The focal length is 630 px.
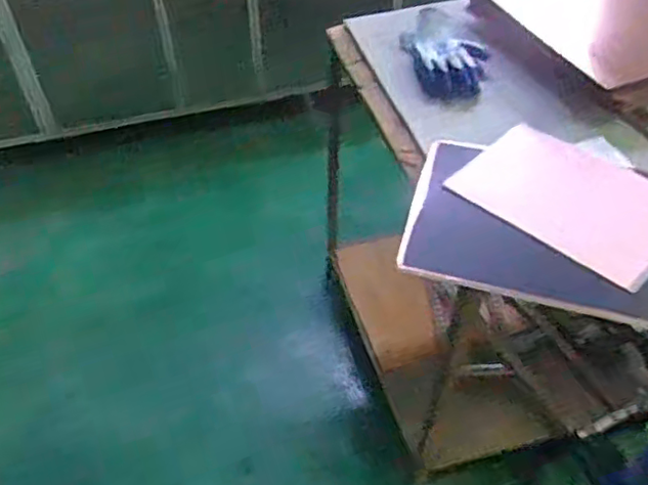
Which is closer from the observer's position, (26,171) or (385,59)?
(385,59)

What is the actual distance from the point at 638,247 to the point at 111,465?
165.8 centimetres

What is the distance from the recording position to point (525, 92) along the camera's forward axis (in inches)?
47.46

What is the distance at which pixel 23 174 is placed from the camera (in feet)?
6.683

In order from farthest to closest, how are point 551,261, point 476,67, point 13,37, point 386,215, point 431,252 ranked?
point 13,37
point 386,215
point 476,67
point 431,252
point 551,261

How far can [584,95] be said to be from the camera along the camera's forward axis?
113.7 centimetres

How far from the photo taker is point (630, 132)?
107.8 centimetres

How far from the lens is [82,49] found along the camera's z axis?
6.601 ft

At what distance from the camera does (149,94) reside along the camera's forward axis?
2070 millimetres

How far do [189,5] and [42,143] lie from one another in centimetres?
66.4

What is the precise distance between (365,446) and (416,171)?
86.7cm

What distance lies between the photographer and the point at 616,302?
3.124 ft

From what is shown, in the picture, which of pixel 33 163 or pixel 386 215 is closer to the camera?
pixel 386 215

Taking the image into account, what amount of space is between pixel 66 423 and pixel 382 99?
1.570m

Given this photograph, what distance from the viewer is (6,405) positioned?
6.689 feet

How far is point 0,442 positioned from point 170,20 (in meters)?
1.516

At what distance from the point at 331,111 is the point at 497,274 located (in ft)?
2.781

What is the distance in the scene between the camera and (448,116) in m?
1.189

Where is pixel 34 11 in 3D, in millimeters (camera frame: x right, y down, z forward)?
(-913, -728, 1926)

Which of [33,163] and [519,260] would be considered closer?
[519,260]

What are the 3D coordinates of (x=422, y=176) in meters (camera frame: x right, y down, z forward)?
(0.157, -0.107, 1.061)

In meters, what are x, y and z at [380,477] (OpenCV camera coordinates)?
(0.147, 0.629, 1.701)

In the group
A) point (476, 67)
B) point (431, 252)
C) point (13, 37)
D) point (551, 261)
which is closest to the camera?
point (551, 261)
